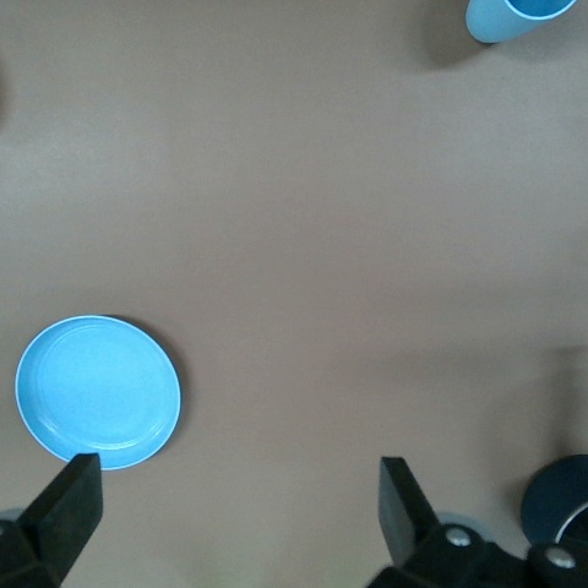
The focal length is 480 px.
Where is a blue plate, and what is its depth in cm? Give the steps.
Position in the image: (97, 391)
Edges: (16, 392), (179, 392)
Span in the image = 179 − 16 = 163 px
Physical span ≈ 19.8 cm
Distance = focal length × physical span ÷ span in the image = 480 × 19.8 ÷ 163 = 58.3 cm
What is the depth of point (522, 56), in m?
0.51
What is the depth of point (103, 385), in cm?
58.5
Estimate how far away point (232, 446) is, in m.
0.61
